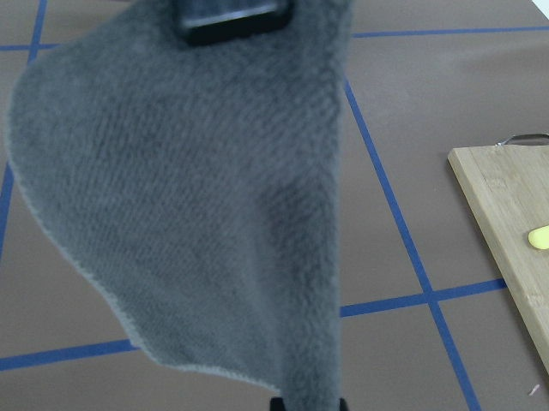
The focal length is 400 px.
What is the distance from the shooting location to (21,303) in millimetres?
340

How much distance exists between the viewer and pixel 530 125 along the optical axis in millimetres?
518

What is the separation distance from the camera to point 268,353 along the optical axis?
14.3cm

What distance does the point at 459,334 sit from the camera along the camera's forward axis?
36.2cm

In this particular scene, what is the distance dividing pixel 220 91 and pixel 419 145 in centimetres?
41.4

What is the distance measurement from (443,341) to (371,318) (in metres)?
0.067

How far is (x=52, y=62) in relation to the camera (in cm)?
12.5

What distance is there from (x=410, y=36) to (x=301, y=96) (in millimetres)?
572

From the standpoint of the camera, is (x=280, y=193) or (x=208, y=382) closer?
(x=280, y=193)

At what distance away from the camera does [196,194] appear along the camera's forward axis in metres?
0.132

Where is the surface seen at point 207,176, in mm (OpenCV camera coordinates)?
(-22, -9, 127)

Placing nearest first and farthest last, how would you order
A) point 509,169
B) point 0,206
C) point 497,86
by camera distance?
point 0,206 → point 509,169 → point 497,86

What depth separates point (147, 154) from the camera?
0.415 feet

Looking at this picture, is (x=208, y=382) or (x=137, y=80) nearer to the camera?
(x=137, y=80)

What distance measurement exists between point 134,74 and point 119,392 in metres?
0.282

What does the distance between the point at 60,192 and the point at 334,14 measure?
0.347 feet

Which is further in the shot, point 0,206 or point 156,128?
point 0,206

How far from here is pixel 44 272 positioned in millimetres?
356

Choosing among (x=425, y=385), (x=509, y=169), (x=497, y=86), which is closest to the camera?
(x=425, y=385)

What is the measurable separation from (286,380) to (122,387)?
0.238 m

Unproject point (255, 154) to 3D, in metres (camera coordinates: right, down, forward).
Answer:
(-0.006, -0.014, 0.115)

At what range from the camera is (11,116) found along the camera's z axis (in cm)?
13.0

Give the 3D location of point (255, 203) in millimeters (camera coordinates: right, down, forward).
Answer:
(-6, 0, 121)
